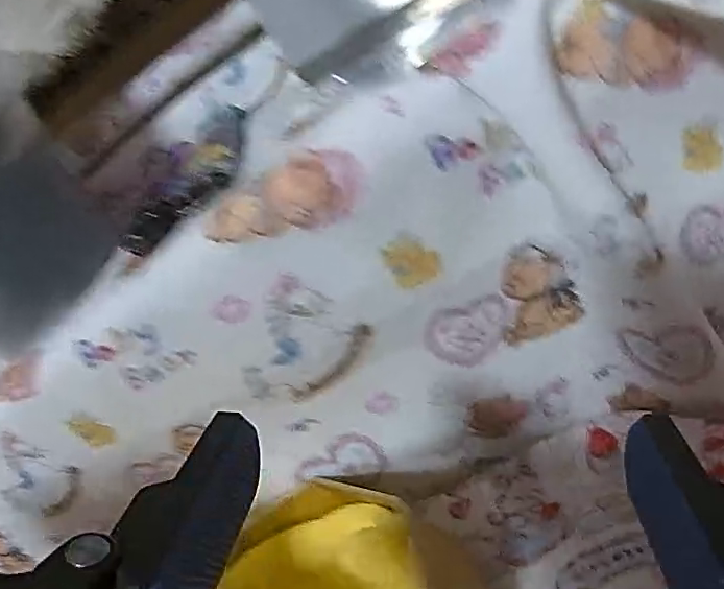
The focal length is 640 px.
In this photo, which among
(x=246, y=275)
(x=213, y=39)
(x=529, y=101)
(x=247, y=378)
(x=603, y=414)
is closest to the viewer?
(x=529, y=101)

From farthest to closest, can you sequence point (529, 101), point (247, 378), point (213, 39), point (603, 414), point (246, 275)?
point (213, 39)
point (603, 414)
point (247, 378)
point (246, 275)
point (529, 101)

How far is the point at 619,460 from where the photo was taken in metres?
0.214

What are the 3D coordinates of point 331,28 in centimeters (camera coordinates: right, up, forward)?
(-1.2, 9.2, 21.0)

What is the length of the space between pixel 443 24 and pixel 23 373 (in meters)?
0.190

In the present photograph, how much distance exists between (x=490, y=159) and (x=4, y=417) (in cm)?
19.5

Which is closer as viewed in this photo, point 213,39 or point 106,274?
point 106,274

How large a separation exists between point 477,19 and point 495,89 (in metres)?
0.030

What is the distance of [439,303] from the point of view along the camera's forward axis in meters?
0.200

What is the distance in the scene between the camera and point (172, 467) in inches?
9.10

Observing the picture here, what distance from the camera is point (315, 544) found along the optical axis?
229 millimetres

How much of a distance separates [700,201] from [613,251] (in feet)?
0.164

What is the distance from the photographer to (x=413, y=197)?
7.08 inches

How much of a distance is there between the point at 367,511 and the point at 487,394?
0.059 meters

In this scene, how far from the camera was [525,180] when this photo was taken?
0.180 meters

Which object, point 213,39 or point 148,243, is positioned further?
point 213,39

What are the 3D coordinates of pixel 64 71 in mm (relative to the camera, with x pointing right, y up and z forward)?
(-176, 124, 327)

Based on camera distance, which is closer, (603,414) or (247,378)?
(247,378)

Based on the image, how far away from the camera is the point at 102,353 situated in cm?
20.0

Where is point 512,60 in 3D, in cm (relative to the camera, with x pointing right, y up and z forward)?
(3.9, 6.2, 15.7)

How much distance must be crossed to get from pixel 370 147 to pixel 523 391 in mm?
105

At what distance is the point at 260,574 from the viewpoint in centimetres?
23.1

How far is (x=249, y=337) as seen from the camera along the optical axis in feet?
0.654
